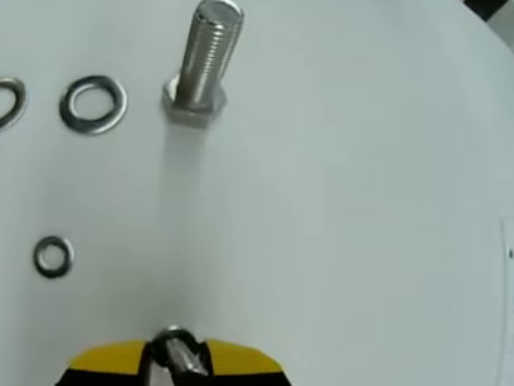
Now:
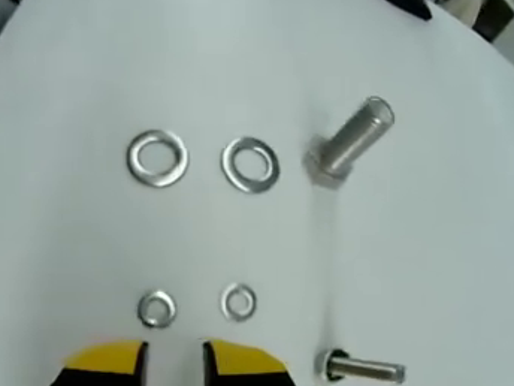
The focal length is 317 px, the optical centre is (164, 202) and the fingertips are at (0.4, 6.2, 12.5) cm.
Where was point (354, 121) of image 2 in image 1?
[192, 30]
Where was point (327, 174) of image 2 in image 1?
[192, 108]
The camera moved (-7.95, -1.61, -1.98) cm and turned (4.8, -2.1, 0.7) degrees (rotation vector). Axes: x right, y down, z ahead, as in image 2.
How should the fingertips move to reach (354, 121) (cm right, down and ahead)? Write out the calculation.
In image 1: (192, 30)
Lens distortion: too large to triangulate
Estimated depth ~ 13.7 cm
Right of the camera ~ 9.7 cm
Down from the camera ~ -4.1 cm
Offset = (right, down, depth) - fingertips = (9.7, -4.1, 13.7) - (0.4, 6.2, 12.5) = (9.3, -10.3, 1.2) cm
Is that point where the fingertips would close? no
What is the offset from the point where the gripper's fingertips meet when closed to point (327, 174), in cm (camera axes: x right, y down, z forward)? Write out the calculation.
In image 1: (192, 108)
Lens distortion: too large to triangulate
Estimated depth ~ 17.3 cm
Right of the camera ~ 9.9 cm
Down from the camera ~ -1.7 cm
Offset = (right, down, depth) - fingertips = (9.9, -1.7, 17.3) - (0.4, 6.2, 12.5) = (9.5, -7.9, 4.8) cm
Is that point where the fingertips would close? no
